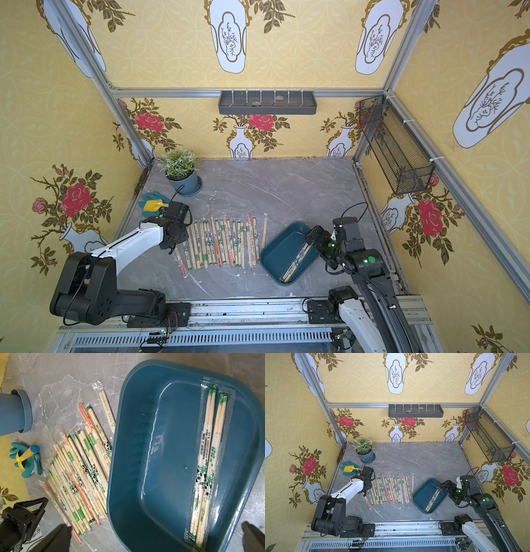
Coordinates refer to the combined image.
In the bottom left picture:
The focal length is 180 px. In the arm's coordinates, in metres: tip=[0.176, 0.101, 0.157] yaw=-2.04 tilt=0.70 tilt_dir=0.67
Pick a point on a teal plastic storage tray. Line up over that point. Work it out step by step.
Teal plastic storage tray: pixel (131, 437)
Going straight down, the gripper lands at: (228, 456)
Error right in the image ≈ -0.119 m
Error up in the image ≈ 0.013 m
Image right, in the arm's axes = (cos(yaw), sin(yaw)) = (cos(-2.04), sin(-2.04)) = (-0.452, -0.892)
Image up, in the arm's axes = (-sin(yaw), cos(yaw)) = (0.892, -0.452)
Move = error right * image right + error up * image up = -0.119 * (-0.452, -0.892) + 0.013 * (0.892, -0.452) = (0.065, 0.100) m
Goal = tip + move = (0.176, 0.101) + (0.065, 0.100) = (0.241, 0.201) m
Length of the move = sqrt(0.065^2 + 0.100^2) = 0.119 m
Lined up before the move (within 0.02 m)? 0.119 >= 0.02, so no
